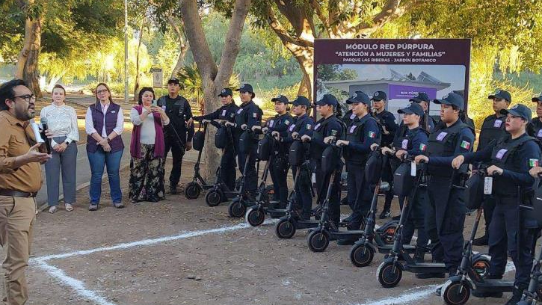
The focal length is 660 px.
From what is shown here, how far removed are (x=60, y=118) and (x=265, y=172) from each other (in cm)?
343

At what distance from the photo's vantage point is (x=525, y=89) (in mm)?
27568

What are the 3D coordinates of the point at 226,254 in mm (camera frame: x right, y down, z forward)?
(-574, 1309, 8465)

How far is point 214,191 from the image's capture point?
11493mm

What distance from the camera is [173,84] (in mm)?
12174

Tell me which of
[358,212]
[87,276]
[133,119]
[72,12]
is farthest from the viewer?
[72,12]

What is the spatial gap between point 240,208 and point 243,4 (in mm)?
4280

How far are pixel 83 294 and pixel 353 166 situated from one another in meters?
3.98

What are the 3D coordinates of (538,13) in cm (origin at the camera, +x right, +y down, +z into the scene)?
(650, -337, 1578)

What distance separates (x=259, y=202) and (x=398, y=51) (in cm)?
431

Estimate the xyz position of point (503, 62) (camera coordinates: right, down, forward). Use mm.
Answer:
(9355, -3631, 26184)

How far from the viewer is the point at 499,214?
655 centimetres

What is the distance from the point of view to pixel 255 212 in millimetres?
10007

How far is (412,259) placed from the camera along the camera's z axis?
7603 mm

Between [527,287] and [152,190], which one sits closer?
[527,287]

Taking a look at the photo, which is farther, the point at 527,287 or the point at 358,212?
the point at 358,212

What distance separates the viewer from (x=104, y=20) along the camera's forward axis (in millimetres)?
34128

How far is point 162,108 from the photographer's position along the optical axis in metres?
11.7

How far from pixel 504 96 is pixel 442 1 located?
13.3 m

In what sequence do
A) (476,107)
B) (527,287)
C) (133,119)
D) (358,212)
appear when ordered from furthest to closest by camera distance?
(476,107), (133,119), (358,212), (527,287)

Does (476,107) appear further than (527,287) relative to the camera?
Yes

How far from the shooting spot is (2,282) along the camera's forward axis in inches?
285

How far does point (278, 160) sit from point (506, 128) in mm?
4427
